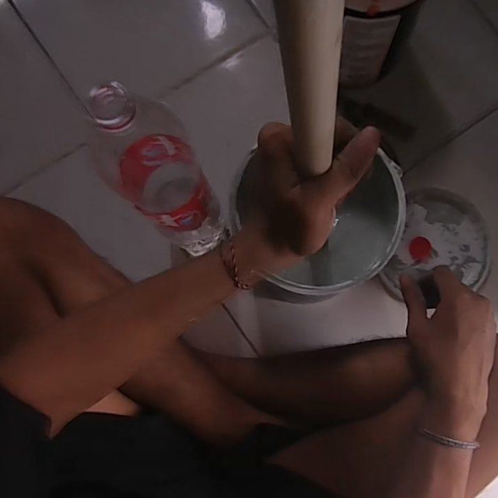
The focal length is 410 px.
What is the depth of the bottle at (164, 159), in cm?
42.0
